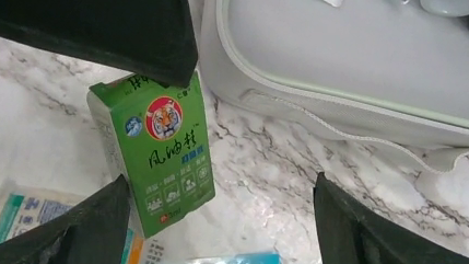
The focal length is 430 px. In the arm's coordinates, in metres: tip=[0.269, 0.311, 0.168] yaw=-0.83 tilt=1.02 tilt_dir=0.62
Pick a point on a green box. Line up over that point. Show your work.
Green box: pixel (164, 148)
Spot straight below the gripper: (211, 191)
Error right in the picture ≈ -0.019 m
Error up in the picture ≈ 0.015 m
Picture right, in the arm's axes = (cos(yaw), sin(yaw)) = (cos(-0.83), sin(-0.83)) = (0.675, -0.738)
Picture up, in the arm's axes = (-sin(yaw), cos(yaw)) = (0.738, 0.675)
Move = error right × picture right + error up × picture up = -0.019 × (0.675, -0.738) + 0.015 × (0.738, 0.675) = (-0.002, 0.024) m
Goal = tip + move = (0.269, 0.311) + (-0.002, 0.024) = (0.267, 0.335) m
Distance to move = √((-0.002)² + 0.024²) = 0.024 m
Lined up already (within 0.02 m)? 0.024 ≥ 0.02, so no
